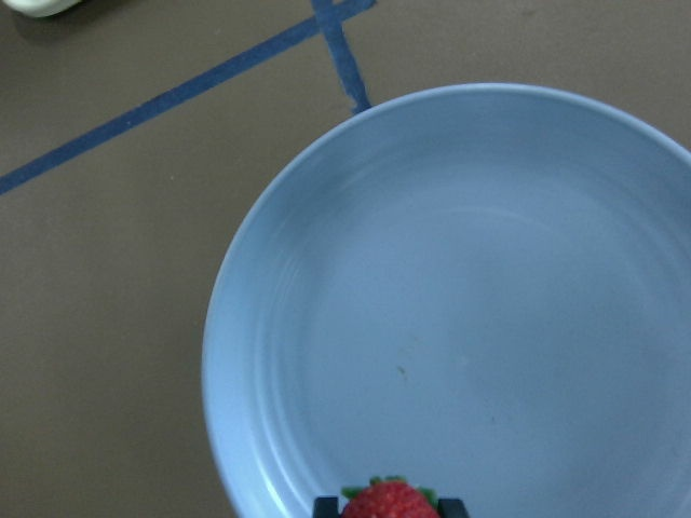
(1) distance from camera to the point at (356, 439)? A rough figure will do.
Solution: 20 cm
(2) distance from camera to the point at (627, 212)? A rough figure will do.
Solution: 18 cm
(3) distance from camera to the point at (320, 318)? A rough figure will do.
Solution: 21 cm
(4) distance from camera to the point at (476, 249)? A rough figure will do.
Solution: 20 cm
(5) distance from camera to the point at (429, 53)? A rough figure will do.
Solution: 22 cm
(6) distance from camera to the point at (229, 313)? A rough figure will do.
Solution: 21 cm
